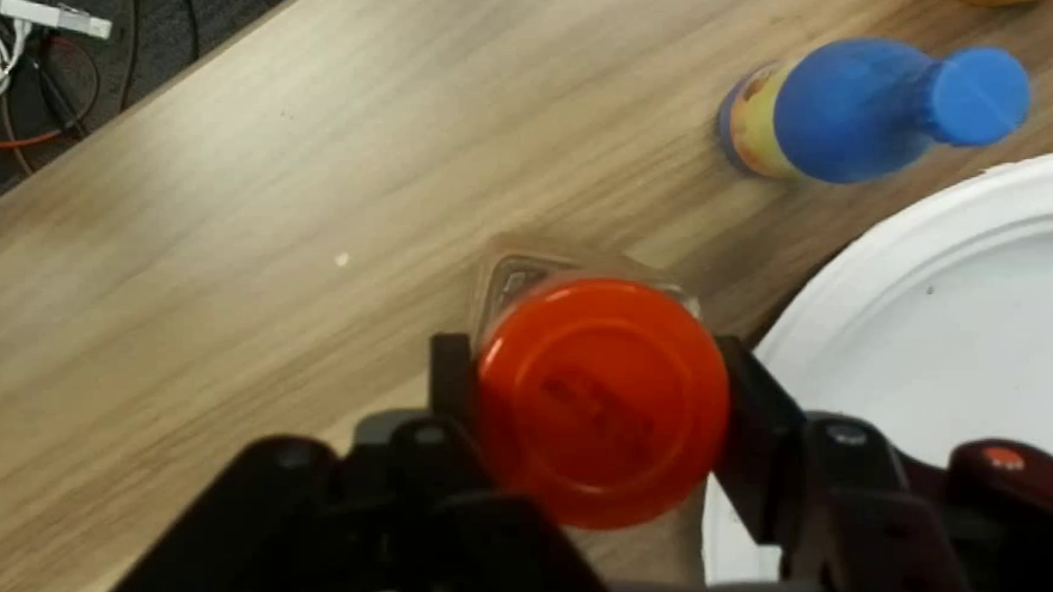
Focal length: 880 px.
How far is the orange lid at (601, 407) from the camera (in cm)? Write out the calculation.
Real size: about 4.2 cm
Opposite edges: (601, 279), (601, 528)
Size in pixels = 528 - 279 = 249 px
Distance = focal length * real size / size in pixels = 880 * 4.2 / 249 = 14.8 cm
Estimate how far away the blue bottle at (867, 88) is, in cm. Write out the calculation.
Real size: about 3.0 cm
Opposite edges: (853, 40), (892, 172)
Size in pixels = sqrt((892 - 853)^2 + (172 - 40)^2) = 138 px
Distance = focal length * real size / size in pixels = 880 * 3.0 / 138 = 19.1 cm
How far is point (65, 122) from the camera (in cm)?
135.1
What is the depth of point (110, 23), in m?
1.313
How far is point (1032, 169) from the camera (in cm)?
23.5
